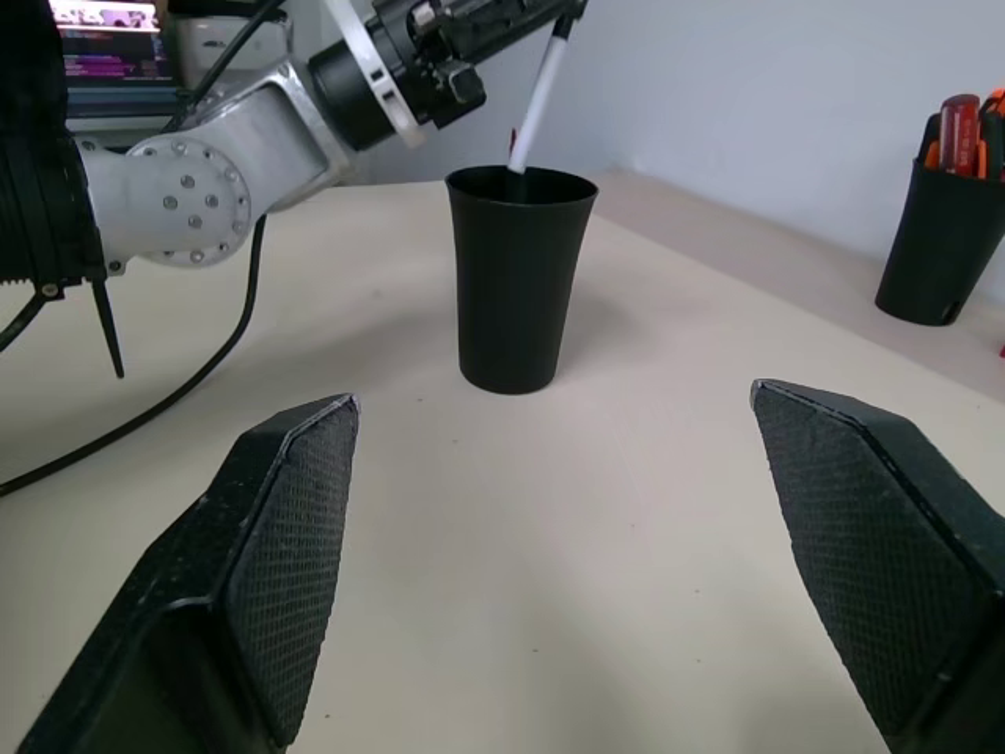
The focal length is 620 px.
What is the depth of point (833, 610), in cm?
7.8
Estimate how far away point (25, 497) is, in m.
0.28
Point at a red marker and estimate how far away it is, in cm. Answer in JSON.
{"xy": [961, 110], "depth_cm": 46.2}
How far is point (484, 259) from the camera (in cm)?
32.9
